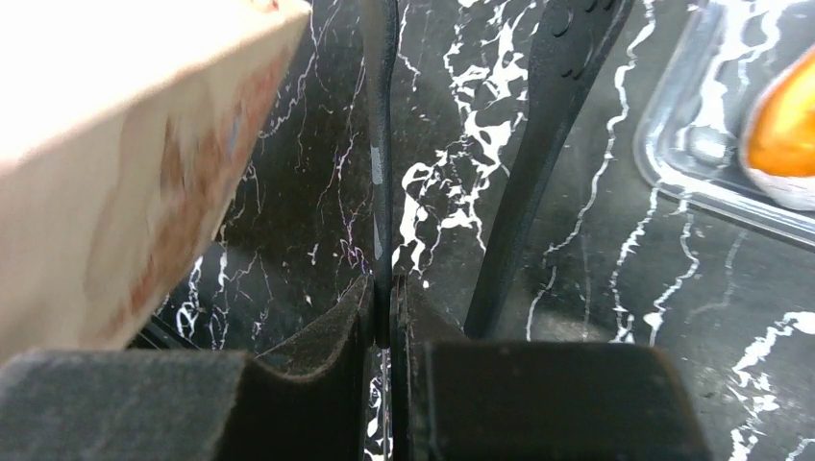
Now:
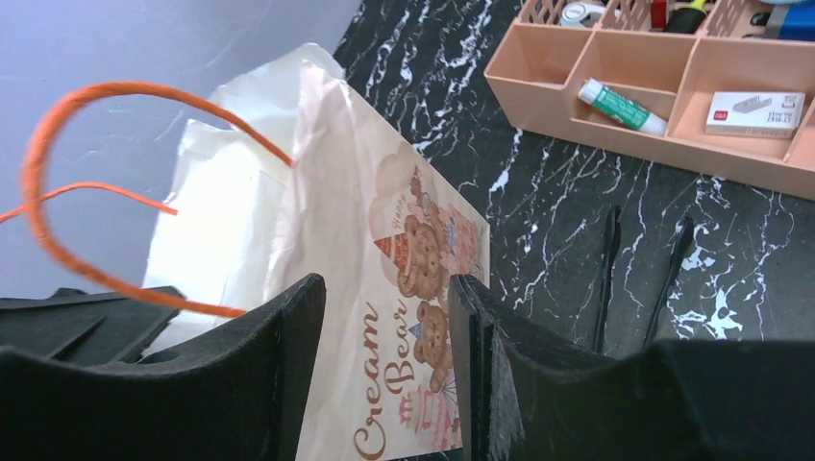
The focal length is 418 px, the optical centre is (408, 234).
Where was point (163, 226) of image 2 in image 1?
out of view
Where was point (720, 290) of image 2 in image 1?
[505, 26]
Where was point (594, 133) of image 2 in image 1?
out of view
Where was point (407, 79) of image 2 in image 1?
out of view
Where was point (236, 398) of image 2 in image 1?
on the gripper
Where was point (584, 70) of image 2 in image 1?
out of view
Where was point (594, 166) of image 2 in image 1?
out of view
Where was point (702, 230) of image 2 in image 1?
out of view
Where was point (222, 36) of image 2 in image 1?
out of view
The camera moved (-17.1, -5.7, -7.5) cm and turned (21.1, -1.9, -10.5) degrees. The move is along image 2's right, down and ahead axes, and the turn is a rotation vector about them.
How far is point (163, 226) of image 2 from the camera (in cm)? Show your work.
In image 1: out of view, so can't triangulate
Depth by eye: about 27.7 cm
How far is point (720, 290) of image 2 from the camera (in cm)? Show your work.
In image 1: (505, 26)
Lens distortion: small
Without the rotation = (505, 26) rotated by (-21.1, 1.9, 10.5) degrees = (530, 213)
Parallax in x = 530 - 720 = -190 px
Pixels from centre = 530 - 408 = 122 px
Depth = (focal length * move right - pixels from centre * move ahead) / parallax = (418 * (-17.1) - 122 * (-7.5)) / (-190) = (-7147.8 - (-915)) / (-190) = -6232.8 / (-190) = 32.8 cm
